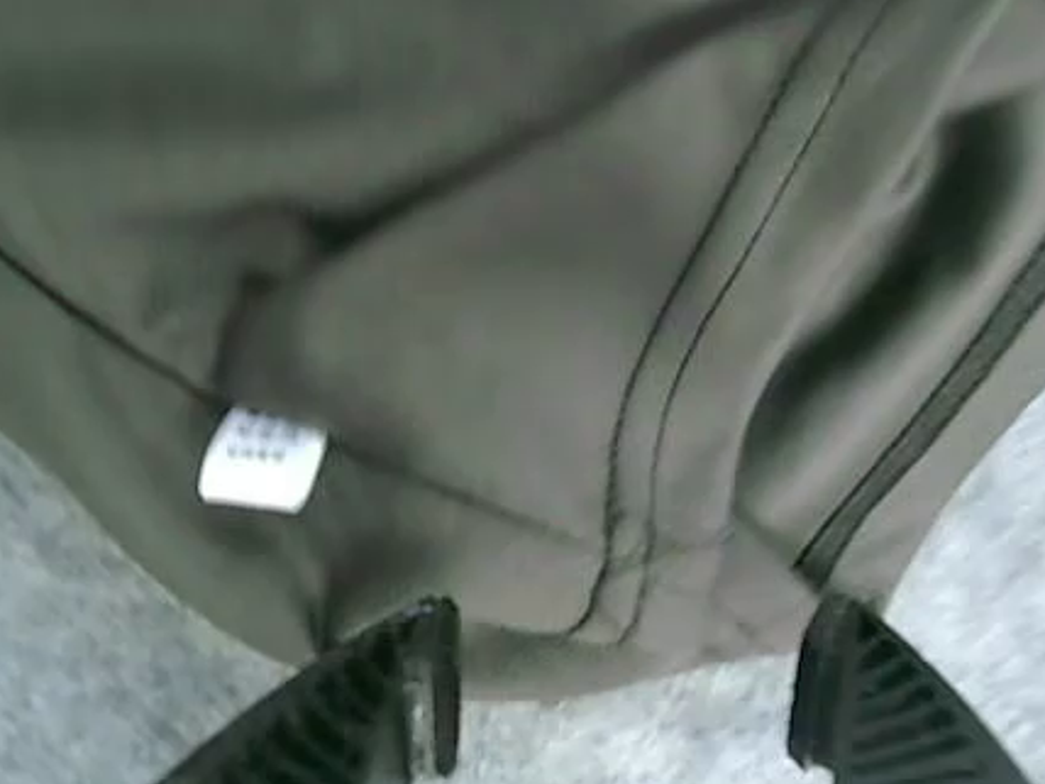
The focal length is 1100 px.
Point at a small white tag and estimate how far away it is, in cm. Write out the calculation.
Location: (264, 457)
Endpoints: (250, 510), (274, 417)
Apparent size = √((274 − 250)² + (510 − 417)²) = 96 px
True size ≈ 1.4 cm
Depth = focal length × true size ÷ apparent size = 1100 × 1.4 ÷ 96 = 16.0 cm
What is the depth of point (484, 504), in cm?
16.1
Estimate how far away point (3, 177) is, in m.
0.150
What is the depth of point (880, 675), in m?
0.107
